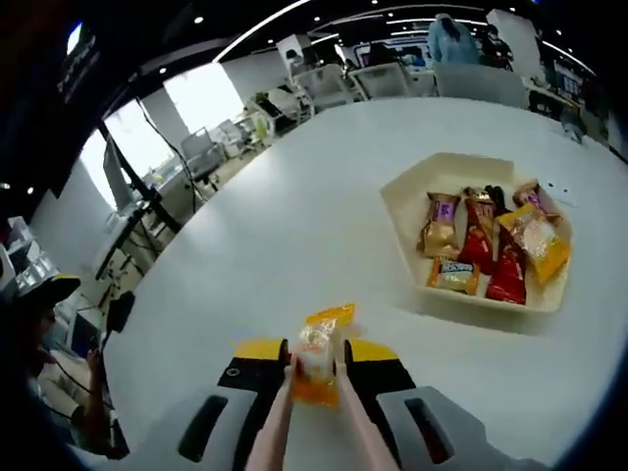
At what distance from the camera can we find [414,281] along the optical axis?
12.6 centimetres

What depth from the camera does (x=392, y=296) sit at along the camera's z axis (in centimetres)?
15.5

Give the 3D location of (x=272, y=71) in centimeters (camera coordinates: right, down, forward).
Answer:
(-133.7, -504.8, 443.7)

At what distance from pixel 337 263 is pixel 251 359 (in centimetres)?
13.5

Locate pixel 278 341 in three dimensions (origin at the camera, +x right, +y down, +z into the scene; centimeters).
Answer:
(-2.0, 5.0, 9.5)

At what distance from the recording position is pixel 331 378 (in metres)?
0.102

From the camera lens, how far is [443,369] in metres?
0.102

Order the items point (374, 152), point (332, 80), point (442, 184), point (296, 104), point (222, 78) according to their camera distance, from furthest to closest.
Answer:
point (222, 78) → point (296, 104) → point (332, 80) → point (374, 152) → point (442, 184)

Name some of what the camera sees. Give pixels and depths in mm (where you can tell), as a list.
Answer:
- beige tray (412,196): 206 mm
- orange snack packet (317,355)
- table (294,226): 263 mm

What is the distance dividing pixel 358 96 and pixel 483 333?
6.679ft

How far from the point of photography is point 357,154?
349 millimetres

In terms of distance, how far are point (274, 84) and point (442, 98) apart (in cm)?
604.7

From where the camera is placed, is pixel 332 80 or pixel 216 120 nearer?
pixel 332 80

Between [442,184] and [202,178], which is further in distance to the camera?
[202,178]

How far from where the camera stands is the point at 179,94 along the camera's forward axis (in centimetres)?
297.0

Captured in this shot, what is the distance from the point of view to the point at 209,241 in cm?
32.0

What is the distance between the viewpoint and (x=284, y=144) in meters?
0.558

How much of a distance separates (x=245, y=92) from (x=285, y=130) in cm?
385.5
